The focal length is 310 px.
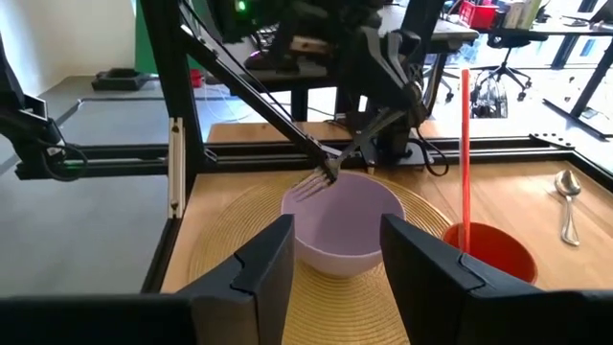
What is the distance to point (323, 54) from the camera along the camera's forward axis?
0.884 ft

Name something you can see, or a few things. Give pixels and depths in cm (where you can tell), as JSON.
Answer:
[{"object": "bowl", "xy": [340, 225], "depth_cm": 43.1}, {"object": "red straw", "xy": [465, 152]}, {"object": "metal fork", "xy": [316, 180], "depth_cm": 41.7}]

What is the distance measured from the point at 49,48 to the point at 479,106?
3884 mm

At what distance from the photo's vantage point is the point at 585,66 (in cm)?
352.8

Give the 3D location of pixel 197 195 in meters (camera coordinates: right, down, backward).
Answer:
(-0.184, 0.035, -0.494)

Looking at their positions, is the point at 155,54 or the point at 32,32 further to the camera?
the point at 32,32

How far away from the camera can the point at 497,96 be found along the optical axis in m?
2.683

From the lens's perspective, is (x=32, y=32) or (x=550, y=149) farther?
(x=32, y=32)

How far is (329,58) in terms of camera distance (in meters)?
0.274

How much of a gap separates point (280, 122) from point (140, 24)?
3.008 meters

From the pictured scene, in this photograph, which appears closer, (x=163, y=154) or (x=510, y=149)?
(x=163, y=154)

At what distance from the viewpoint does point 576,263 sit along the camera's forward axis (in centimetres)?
41.1

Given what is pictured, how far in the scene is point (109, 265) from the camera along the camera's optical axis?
1.309m

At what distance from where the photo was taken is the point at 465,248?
30.9 cm

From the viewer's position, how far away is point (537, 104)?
2.892m

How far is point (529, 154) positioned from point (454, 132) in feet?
0.473

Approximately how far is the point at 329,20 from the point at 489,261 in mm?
277

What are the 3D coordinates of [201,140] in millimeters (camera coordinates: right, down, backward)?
(-184, -54, -511)
